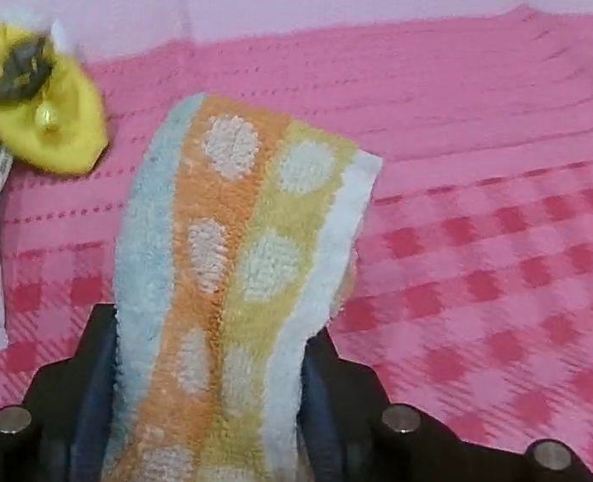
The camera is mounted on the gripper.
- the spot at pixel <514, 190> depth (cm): 22
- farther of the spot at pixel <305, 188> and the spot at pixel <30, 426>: spot at pixel <305, 188>
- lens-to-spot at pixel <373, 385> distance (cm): 9
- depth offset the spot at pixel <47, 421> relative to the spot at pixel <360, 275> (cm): -12
